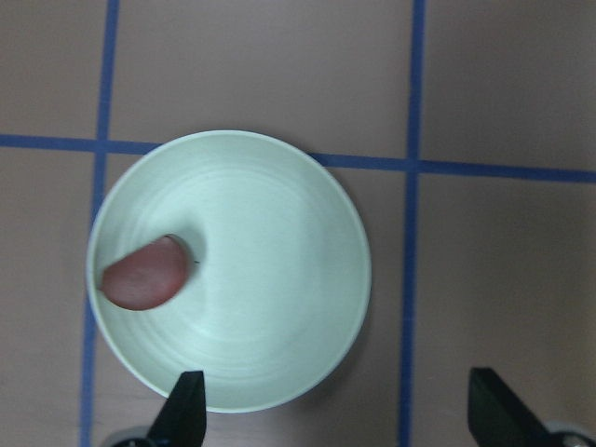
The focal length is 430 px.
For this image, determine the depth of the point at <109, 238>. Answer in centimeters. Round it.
The depth is 32 centimeters.
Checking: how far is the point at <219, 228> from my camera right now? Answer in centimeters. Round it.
Roughly 33 centimeters.
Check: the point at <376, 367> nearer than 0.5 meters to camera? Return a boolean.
true
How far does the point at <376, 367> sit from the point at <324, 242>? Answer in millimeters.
I get 103 millimeters.
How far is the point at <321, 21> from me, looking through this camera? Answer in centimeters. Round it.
Roughly 34 centimeters from the viewpoint.
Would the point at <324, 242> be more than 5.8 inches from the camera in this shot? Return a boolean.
true
